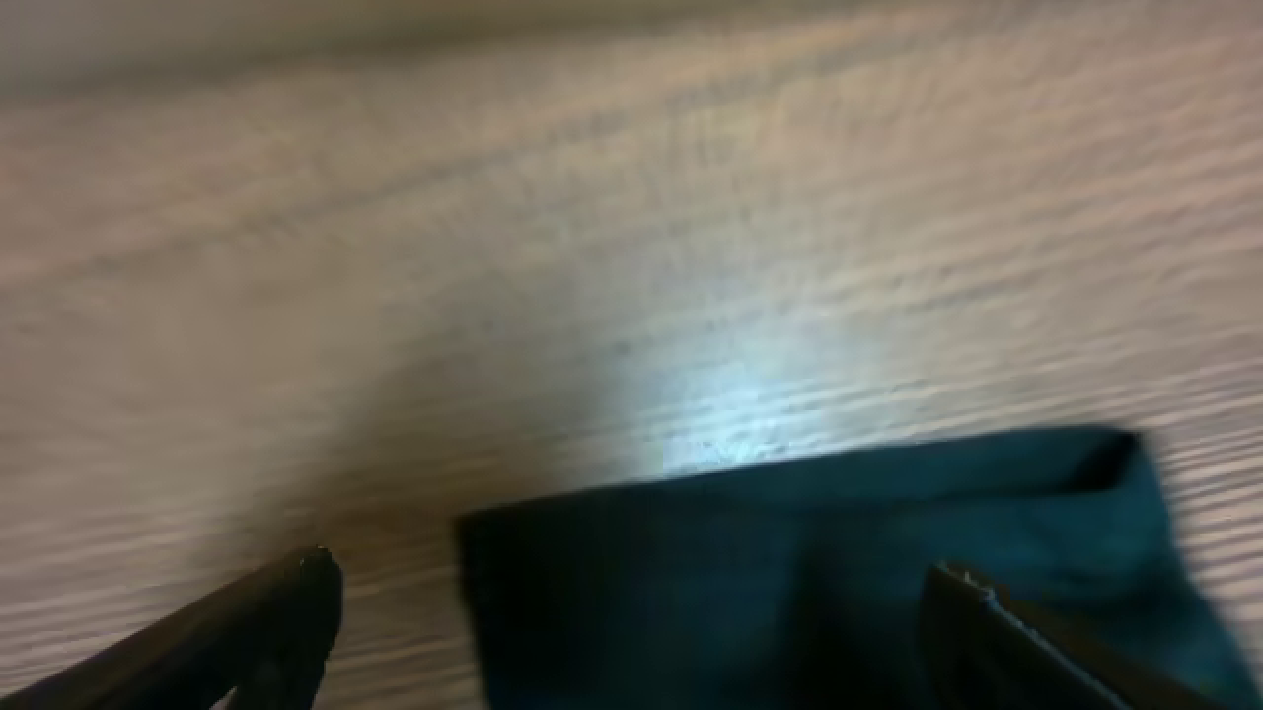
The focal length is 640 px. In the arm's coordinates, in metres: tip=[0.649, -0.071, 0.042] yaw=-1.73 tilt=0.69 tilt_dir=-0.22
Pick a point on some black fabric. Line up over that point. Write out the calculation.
Black fabric: pixel (699, 592)
Spot straight below the gripper: (618, 561)
Gap right in the image ≈ 0.017 m
Gap up in the image ≈ -0.006 m
Image right, in the arm's axes = (cos(yaw), sin(yaw)) = (cos(-1.73), sin(-1.73)) = (-0.159, -0.987)
Image up, in the arm's axes = (-sin(yaw), cos(yaw)) = (0.987, -0.159)
Move = gap right · image right + gap up · image up = 0.017 · (-0.159, -0.987) + (-0.006) · (0.987, -0.159) = (-0.009, -0.016) m
New position = tip + move = (0.649, -0.071) + (-0.009, -0.016) = (0.640, -0.087) m
Length of the move = √((-0.009)² + (-0.016)²) = 0.018 m
Lined up already (within 0.02 m)? 0.018 < 0.02, so yes
